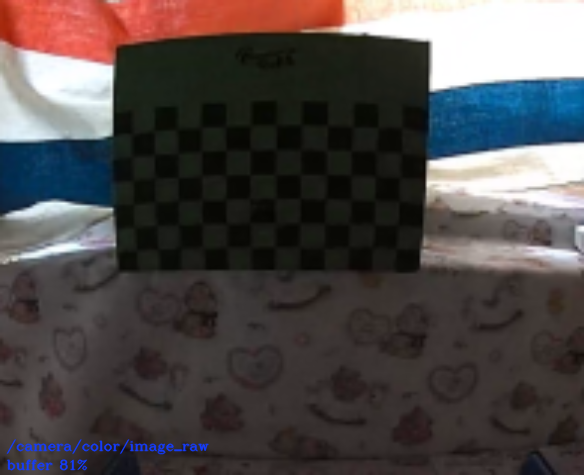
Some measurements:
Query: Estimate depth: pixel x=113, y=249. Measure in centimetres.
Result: That's 27.9 centimeters.
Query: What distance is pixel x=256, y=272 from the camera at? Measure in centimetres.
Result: That's 26.7 centimeters.
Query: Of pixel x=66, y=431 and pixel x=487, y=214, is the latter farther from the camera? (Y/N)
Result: Y
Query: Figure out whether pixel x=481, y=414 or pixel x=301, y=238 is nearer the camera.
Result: Pixel x=301, y=238, it seems.
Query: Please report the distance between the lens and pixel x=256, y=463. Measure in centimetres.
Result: Depth: 28.1 centimeters.
